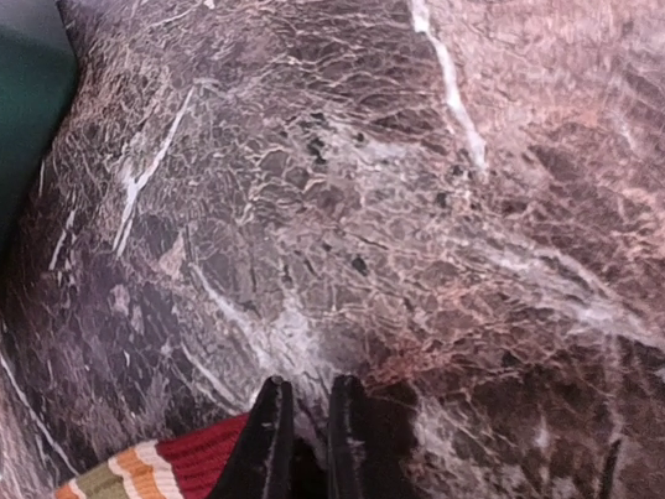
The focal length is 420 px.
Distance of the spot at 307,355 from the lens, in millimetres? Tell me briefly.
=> Around 101 millimetres.
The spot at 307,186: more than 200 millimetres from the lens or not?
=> No.
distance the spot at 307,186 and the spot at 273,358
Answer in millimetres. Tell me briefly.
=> Somewhere around 45 millimetres.
